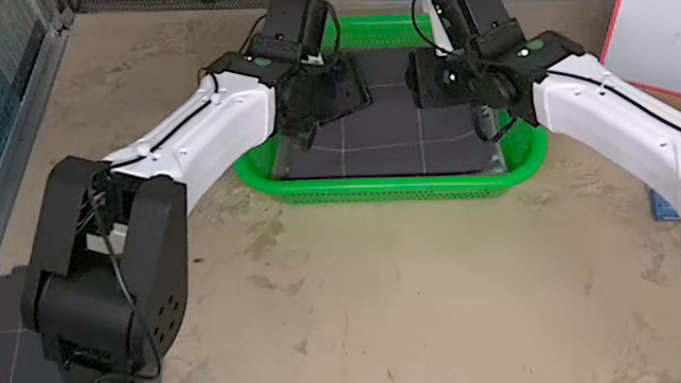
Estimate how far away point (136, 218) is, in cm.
52.2
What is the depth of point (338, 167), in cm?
97.4
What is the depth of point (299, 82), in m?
0.748
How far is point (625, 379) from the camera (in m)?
0.871
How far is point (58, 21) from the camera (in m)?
1.236
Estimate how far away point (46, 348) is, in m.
0.544
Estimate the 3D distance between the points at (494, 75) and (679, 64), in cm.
38.2
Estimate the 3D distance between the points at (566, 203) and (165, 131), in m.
0.569
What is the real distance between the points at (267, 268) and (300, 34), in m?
0.322
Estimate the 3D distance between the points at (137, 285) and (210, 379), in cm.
40.5
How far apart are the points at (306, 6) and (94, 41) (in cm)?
54.4
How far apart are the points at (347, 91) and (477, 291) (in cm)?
27.9
